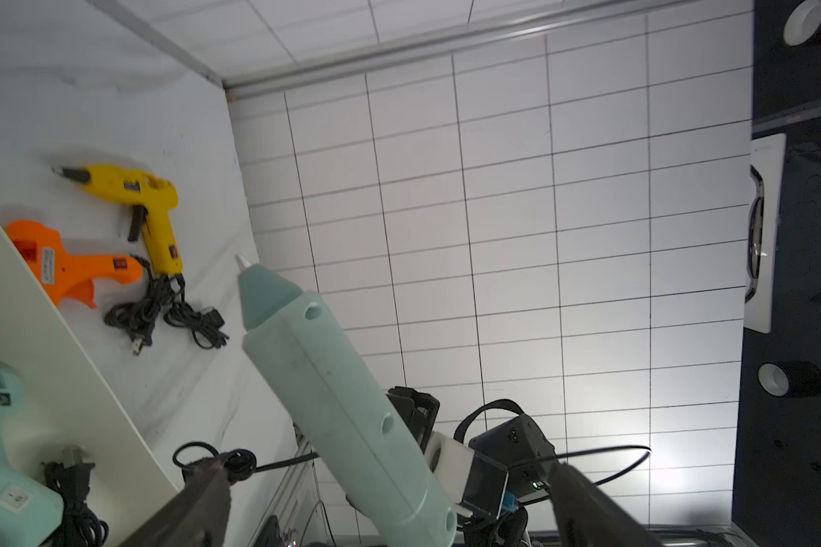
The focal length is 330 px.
Question: how far up or down should you move the gripper, in its own frame, to line up on the yellow glue gun? No need to be exact.
Answer: 2 centimetres up in the tool frame.

Question: How far sideways must you move the gripper to be aligned with the yellow glue gun? No need to be exact.
Answer: Roughly 27 centimetres left.

Question: The yellow glue gun: how far in front of the fingers, along the direction the hand points? No need to be exact.
Answer: It's 31 centimetres.

